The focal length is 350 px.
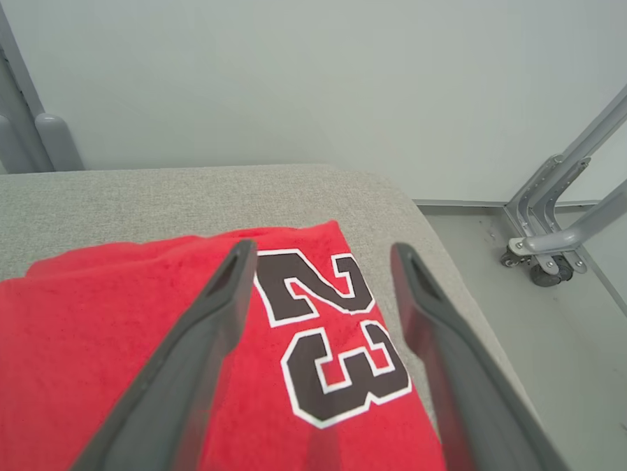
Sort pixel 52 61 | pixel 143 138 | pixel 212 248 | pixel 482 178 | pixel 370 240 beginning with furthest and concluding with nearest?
pixel 482 178 > pixel 143 138 > pixel 52 61 > pixel 370 240 > pixel 212 248

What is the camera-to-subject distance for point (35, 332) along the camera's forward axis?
0.15m

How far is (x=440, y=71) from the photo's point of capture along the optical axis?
22.10 inches

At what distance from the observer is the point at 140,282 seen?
17.9cm

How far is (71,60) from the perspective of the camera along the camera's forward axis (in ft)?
1.46

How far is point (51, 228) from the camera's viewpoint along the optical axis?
0.25m

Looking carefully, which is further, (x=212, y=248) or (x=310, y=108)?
(x=310, y=108)

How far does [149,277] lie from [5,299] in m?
0.06

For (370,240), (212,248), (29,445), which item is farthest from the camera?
(370,240)

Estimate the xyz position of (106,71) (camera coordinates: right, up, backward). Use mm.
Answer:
(-280, 222, -465)

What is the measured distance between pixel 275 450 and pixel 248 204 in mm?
200

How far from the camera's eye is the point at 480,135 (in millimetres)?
696

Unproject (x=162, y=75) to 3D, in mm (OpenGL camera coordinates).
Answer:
(-213, 225, -485)

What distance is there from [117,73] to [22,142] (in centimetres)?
19.9

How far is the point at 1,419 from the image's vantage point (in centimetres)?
13.8

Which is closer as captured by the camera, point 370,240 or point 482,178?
point 370,240

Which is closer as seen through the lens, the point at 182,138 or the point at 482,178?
the point at 182,138

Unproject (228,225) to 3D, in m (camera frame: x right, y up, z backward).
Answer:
(-0.070, 0.008, -0.284)

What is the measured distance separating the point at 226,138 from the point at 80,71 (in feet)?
0.71

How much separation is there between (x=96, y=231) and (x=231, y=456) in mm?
191

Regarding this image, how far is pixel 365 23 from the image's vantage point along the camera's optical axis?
480mm

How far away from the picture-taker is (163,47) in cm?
45.4

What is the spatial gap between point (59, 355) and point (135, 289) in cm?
4.2
